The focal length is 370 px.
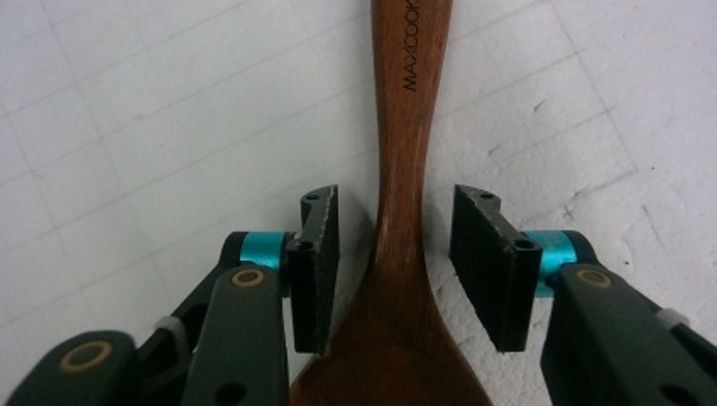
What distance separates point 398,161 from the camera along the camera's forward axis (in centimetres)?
8.7

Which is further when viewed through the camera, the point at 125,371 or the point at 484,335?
the point at 484,335

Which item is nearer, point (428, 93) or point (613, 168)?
point (428, 93)

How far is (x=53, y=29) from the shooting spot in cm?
11.5

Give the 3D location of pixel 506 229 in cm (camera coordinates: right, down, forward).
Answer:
(2.9, 0.5, 7.3)

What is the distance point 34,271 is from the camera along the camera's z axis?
11.1cm

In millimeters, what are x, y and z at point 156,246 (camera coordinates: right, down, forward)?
(-61, 13, 111)

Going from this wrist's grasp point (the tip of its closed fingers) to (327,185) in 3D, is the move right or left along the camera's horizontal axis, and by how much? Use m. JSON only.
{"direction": "left", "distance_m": 0.018}

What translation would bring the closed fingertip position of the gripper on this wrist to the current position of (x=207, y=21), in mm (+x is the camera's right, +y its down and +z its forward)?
(-56, -63, 1)

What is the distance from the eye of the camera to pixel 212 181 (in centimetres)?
11.2

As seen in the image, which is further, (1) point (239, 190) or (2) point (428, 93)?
(1) point (239, 190)

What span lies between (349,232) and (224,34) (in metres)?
0.072

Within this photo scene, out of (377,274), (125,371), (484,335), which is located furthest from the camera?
(484,335)

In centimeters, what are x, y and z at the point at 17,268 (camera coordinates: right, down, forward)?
(-10.4, 2.0, 11.1)

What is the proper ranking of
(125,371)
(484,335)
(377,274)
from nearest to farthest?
1. (125,371)
2. (377,274)
3. (484,335)

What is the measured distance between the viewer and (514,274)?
68 millimetres

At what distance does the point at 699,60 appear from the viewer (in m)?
0.109

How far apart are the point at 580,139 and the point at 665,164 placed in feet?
0.085

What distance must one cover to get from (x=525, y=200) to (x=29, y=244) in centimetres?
15.1

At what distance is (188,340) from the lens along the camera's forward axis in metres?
0.062

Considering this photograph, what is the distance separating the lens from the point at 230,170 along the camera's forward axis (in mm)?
112

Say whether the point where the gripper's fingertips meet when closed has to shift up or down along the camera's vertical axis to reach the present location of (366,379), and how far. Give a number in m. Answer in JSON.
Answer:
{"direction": "down", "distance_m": 0.034}

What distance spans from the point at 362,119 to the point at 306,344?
0.220 feet

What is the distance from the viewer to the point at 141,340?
0.110m

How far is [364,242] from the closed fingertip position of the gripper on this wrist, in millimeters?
9

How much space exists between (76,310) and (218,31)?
96 mm
